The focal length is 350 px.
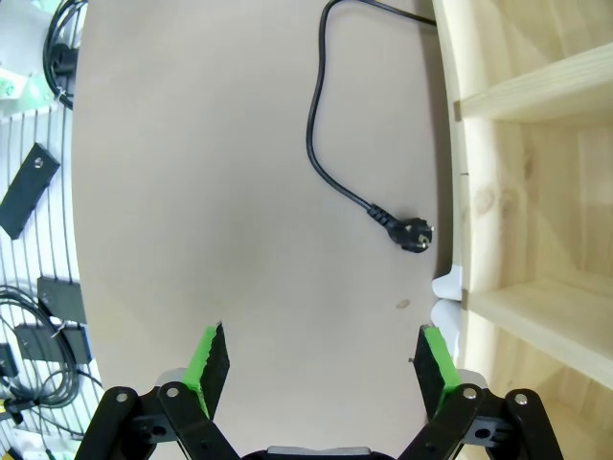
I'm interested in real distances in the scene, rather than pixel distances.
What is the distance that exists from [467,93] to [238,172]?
0.237 metres

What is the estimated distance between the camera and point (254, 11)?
1.032 ft

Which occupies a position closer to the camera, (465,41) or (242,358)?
(465,41)

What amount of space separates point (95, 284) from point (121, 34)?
274 millimetres

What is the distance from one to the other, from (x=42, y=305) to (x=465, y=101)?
628 millimetres

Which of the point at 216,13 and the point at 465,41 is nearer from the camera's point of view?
the point at 465,41

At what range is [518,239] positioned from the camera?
311mm

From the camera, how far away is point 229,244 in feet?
1.116

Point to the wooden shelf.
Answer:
[536, 115]

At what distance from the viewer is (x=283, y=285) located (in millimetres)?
353

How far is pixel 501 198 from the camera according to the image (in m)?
0.303

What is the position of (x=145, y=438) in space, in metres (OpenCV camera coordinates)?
(-0.049, 0.060, 0.084)

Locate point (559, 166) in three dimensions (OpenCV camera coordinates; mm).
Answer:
(284, -80, 311)

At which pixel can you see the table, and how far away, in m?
[192,192], 0.329 m

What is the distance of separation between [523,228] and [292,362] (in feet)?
0.938

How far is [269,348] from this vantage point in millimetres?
359

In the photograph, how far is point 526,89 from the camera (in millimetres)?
202

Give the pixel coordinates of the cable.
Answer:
[315, 164]

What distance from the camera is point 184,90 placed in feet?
1.035

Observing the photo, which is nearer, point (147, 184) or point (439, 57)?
point (147, 184)
